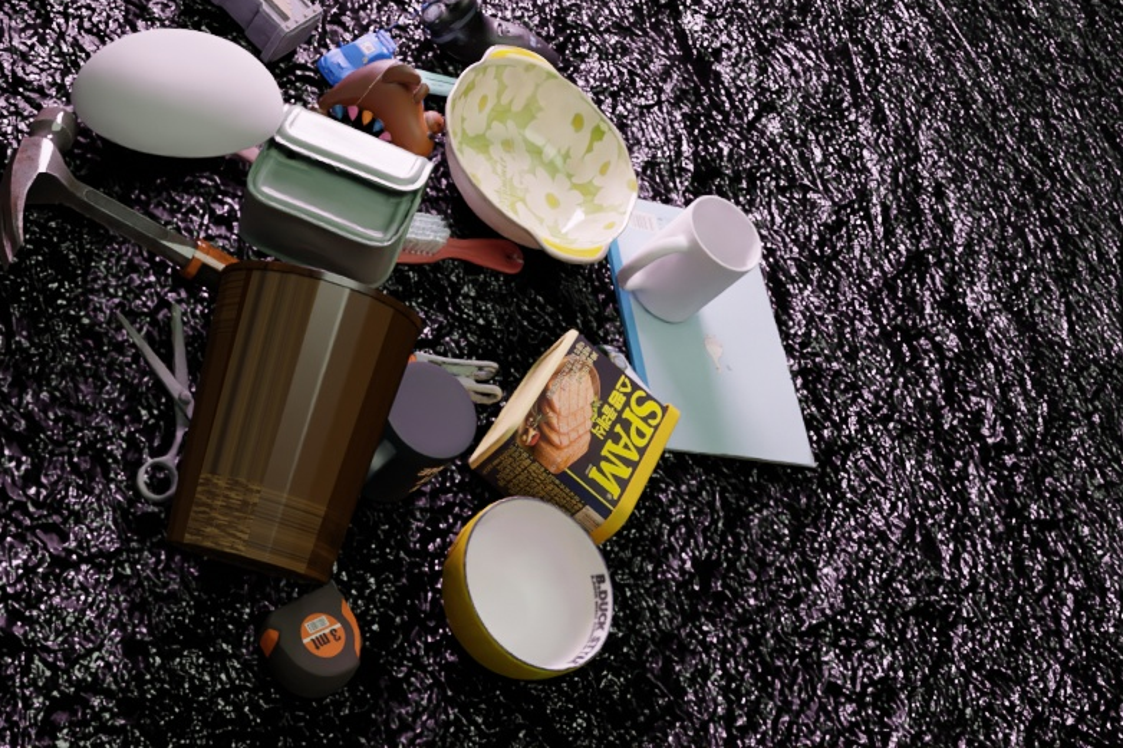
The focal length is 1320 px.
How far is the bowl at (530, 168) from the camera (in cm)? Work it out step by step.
Opposite edges: (454, 82), (624, 229)
True size ≈ 19.1 cm
Apparent size = √((624 − 454)² + (229 − 82)²) = 225 px
Depth = focal length × true size / apparent size = 1320 × 19.1 / 225 = 112.1 cm
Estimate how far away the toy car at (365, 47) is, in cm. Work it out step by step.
Opposite edges: (315, 66), (416, 18)
True size ≈ 9.3 cm
Apparent size = √((416 − 315)² + (66 − 18)²) = 112 px
Depth = focal length × true size / apparent size = 1320 × 9.3 / 112 = 109.6 cm
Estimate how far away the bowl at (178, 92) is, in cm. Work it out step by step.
Opposite edges: (71, 98), (283, 99)
True size ≈ 15.0 cm
Apparent size = √((283 − 71)² + (99 − 98)²) = 212 px
Depth = focal length × true size / apparent size = 1320 × 15.0 / 212 = 93.4 cm
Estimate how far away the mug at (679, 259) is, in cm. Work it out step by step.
Opposite edges: (642, 307), (745, 214)
True size ≈ 11.7 cm
Apparent size = √((745 − 642)² + (307 − 214)²) = 139 px
Depth = focal length × true size / apparent size = 1320 × 11.7 / 139 = 111.1 cm
